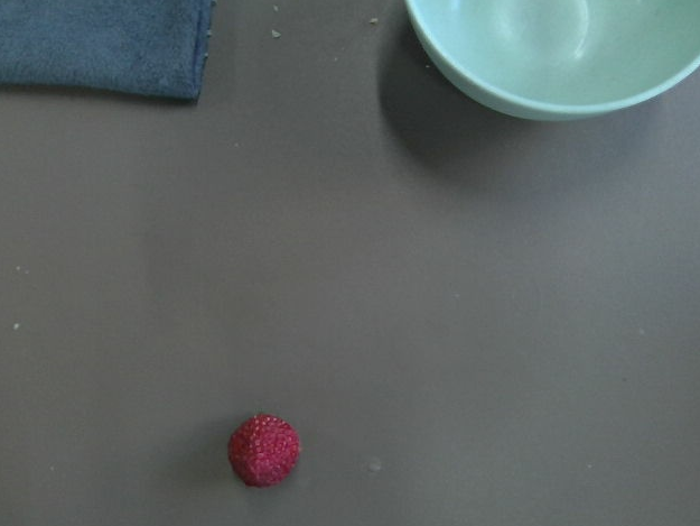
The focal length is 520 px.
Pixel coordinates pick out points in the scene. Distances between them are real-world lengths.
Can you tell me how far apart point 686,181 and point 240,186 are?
8.54 inches

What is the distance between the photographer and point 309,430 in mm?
250

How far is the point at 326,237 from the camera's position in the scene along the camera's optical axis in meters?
0.255

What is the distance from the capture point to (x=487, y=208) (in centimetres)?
25.2

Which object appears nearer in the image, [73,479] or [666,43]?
[666,43]

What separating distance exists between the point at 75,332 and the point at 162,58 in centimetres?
14.1

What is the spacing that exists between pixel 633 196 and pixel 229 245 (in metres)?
0.198

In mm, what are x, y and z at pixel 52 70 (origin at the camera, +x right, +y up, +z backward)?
(-146, 94, -254)

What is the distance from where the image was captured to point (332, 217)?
10.06 inches

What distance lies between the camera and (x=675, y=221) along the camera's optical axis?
247mm

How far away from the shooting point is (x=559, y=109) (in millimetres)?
193

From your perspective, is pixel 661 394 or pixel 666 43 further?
pixel 661 394

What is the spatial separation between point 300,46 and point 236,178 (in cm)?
7.4

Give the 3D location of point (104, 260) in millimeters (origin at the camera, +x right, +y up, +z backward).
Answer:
(-123, 1, -260)

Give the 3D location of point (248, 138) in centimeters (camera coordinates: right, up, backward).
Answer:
(-5.1, 6.2, -26.0)

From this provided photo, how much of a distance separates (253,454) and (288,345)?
2.12 inches

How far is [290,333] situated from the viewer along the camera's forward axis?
25.4 cm

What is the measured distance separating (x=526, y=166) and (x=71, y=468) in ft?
0.879

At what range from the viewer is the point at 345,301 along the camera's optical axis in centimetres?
25.3

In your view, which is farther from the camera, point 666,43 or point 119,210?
point 119,210

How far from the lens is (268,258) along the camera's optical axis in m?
0.256
